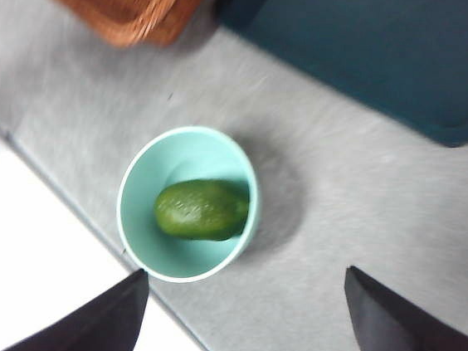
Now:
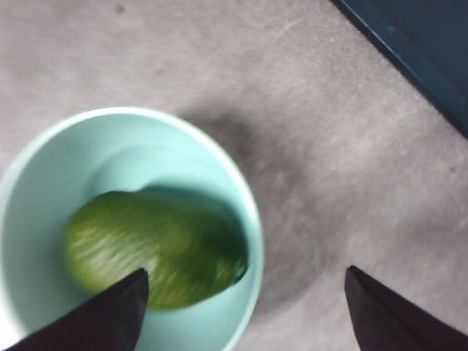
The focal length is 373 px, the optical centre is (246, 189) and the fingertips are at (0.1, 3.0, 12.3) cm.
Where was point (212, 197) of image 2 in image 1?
[234, 179]
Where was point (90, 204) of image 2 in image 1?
[166, 189]
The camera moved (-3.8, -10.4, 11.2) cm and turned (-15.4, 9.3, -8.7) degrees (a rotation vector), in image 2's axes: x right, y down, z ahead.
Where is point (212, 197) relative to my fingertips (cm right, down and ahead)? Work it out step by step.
Match in image 1: (234, 179)
Lens distortion: small
Without the rotation = (234, 179) rotated by (15.4, -9.3, 8.7) degrees = (180, 68)
Disparity in y = 68 - 197 = -129 px
Pixels from centre = 68 - 189 = -121 px
Depth = (focal length * move down - pixels from centre * move ahead) / disparity = (373 * (-10.4) - (-121) * 11.2) / (-129) = (-3879.2 - (-1355.2)) / (-129) = -2524 / (-129) = 19.6 cm
Right of the camera = (x - centre x) * depth / focal length = (212 - 246) * 19.6 / 373 = -1.8 cm
Down from the camera = (y - centre y) * depth / focal length = (197 - 189) * 19.6 / 373 = 0.4 cm
From the fingertips = (right, down, depth) - fingertips = (-1.8, 0.4, 19.6) - (0.1, 3.0, 12.3) = (-1.9, -2.6, 7.3) cm
If I closed now, would that point be between the fingertips? no
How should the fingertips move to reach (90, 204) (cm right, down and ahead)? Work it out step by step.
Match in image 1: (166, 189)
Lens distortion: small
Without the rotation = (166, 189) rotated by (15.4, -9.3, 8.7) degrees = (104, 65)
Disparity in y = 65 - 204 = -139 px
Pixels from centre = 65 - 189 = -124 px
Depth = (focal length * move down - pixels from centre * move ahead) / disparity = (373 * (-10.4) - (-124) * 11.2) / (-139) = (-3879.2 - (-1388.8)) / (-139) = -2490.4 / (-139) = 17.9 cm
Right of the camera = (x - centre x) * depth / focal length = (90 - 246) * 17.9 / 373 = -7.5 cm
Down from the camera = (y - centre y) * depth / focal length = (204 - 189) * 17.9 / 373 = 0.7 cm
From the fingertips = (right, down, depth) - fingertips = (-7.5, 0.7, 17.9) - (0.1, 3.0, 12.3) = (-7.6, -2.3, 5.6) cm
If I closed now, would that point be between the fingertips? no
